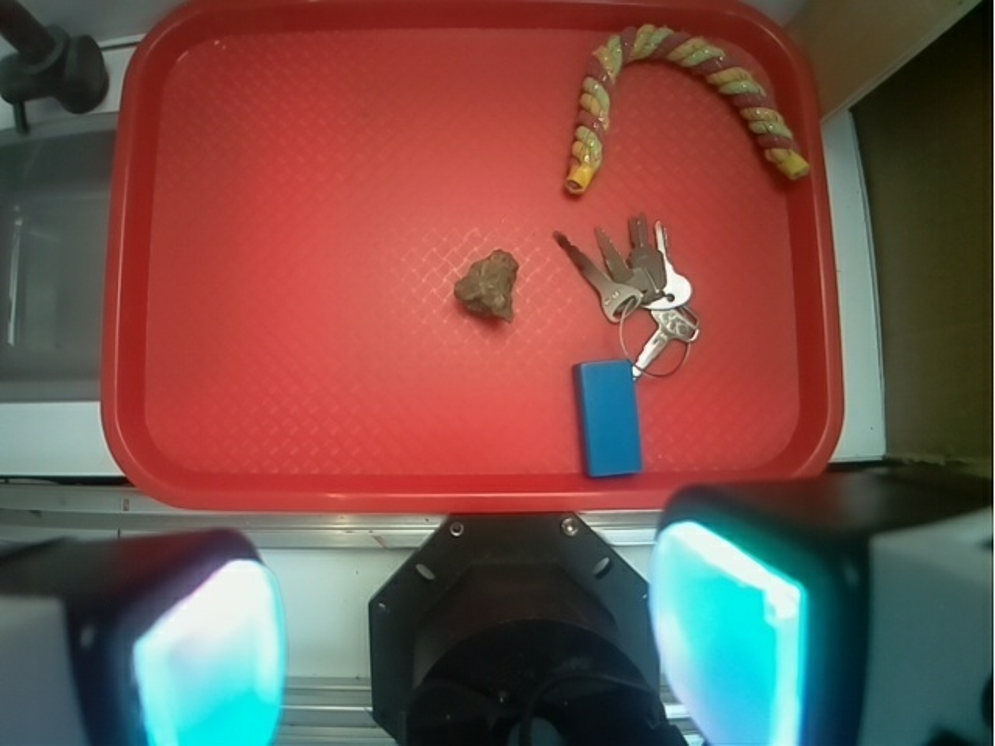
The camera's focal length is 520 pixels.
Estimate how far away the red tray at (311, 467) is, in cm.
29.7
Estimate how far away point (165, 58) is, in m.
0.290
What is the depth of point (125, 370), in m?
0.274
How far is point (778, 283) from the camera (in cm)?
29.5
